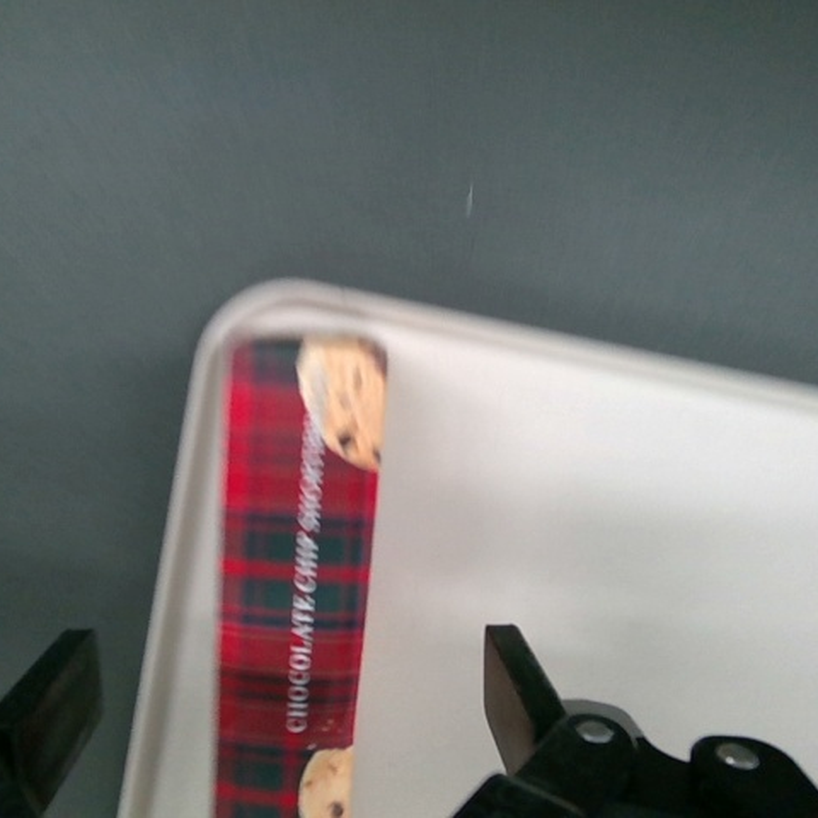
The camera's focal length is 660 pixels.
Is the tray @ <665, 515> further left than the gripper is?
no
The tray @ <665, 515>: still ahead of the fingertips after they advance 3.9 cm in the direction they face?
yes
